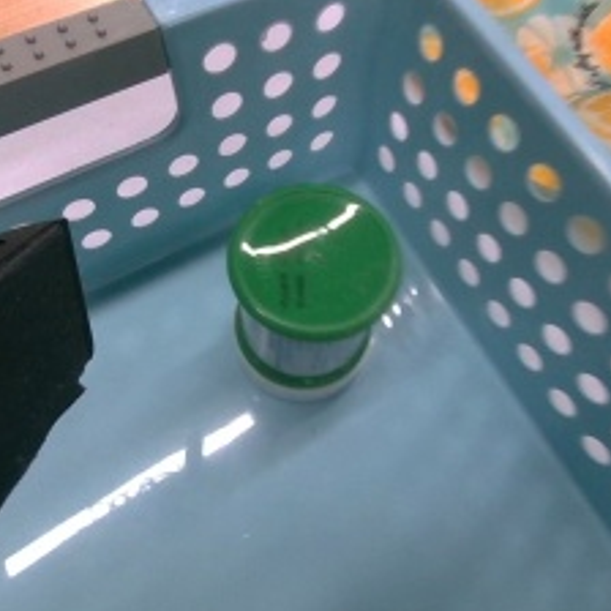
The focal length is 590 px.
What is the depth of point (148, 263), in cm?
18.7
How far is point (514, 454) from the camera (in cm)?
17.7
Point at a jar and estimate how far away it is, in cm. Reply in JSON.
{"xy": [309, 287], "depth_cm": 13.2}
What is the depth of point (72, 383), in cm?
8.2
